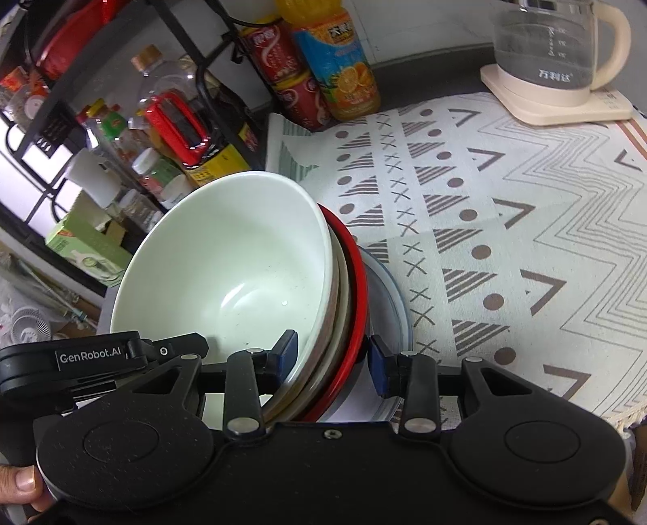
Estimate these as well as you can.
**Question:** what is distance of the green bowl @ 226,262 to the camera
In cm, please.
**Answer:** 20cm

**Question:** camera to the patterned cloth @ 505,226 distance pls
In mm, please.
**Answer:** 245mm

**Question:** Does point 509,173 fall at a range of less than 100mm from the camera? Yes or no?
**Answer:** no

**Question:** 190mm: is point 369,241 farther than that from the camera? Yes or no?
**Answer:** yes

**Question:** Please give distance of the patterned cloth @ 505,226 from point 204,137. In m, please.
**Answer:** 0.34m

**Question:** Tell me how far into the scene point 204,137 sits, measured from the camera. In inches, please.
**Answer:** 12in

